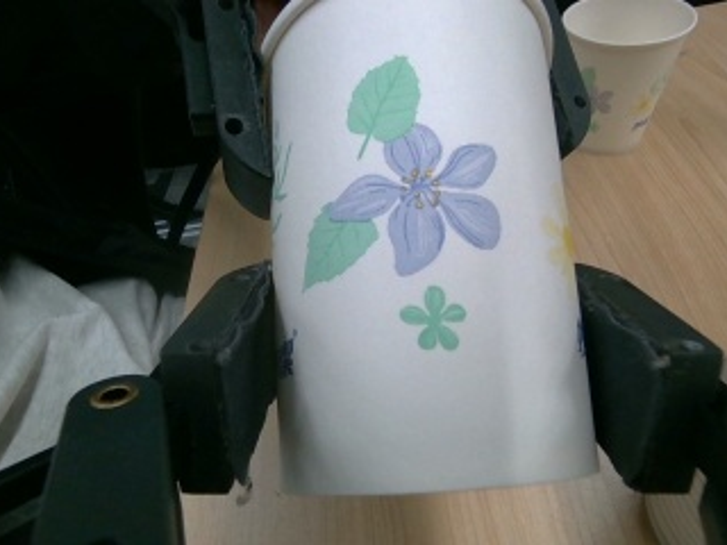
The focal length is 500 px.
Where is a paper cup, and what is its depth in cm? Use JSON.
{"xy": [432, 403], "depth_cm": 6.9}
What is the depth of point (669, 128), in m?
0.342
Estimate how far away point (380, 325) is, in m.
0.072
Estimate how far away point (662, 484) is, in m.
0.070
